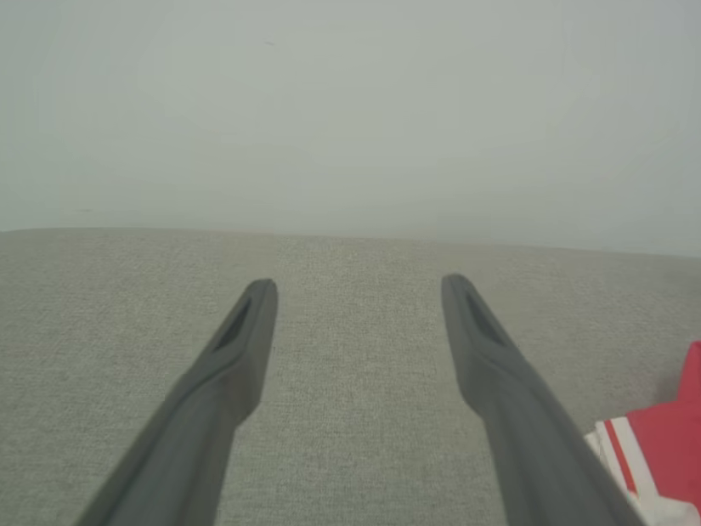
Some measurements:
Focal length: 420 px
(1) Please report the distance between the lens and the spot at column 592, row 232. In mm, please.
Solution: Roughly 606 mm from the viewpoint.
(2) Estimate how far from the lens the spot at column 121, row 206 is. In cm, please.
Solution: Around 59 cm.
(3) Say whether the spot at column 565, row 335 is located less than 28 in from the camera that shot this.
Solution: yes
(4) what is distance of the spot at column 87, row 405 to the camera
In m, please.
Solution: 0.24 m, roughly.
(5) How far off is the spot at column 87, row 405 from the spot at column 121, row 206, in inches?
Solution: I'd say 17 in.
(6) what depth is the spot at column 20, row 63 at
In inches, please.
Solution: Its depth is about 19 in.
